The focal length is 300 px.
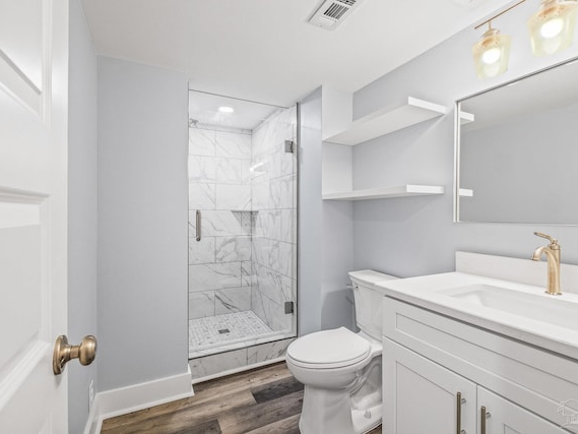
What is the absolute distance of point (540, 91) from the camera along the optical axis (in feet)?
4.39

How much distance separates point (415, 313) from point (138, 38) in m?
2.06

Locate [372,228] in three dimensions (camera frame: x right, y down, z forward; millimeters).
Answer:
(645, 87, 2284)

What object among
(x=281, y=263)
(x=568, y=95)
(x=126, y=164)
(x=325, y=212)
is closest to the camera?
(x=568, y=95)

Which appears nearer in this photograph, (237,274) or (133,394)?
(133,394)

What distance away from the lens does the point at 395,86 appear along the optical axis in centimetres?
208

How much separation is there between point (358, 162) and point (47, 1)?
2.17 m

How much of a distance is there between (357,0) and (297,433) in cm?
227

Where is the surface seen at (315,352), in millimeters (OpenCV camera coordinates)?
(148, 753, 1644)

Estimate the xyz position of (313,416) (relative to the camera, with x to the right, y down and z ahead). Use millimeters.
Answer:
(133, 1084, 1605)

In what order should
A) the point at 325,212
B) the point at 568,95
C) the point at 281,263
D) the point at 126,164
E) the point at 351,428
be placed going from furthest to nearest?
the point at 281,263, the point at 325,212, the point at 126,164, the point at 351,428, the point at 568,95

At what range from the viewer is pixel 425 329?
1176mm

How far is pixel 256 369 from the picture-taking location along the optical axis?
93.6 inches

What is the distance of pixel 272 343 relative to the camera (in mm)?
2498

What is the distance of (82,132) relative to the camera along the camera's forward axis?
1.48 metres

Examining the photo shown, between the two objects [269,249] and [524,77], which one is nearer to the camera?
[524,77]

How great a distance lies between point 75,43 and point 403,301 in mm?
1880

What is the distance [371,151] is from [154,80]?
164 cm

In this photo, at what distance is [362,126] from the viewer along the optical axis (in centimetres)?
200

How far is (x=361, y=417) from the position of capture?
5.64 ft

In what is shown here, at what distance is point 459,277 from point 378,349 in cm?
65

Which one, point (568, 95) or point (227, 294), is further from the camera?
point (227, 294)

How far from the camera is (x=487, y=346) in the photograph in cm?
96
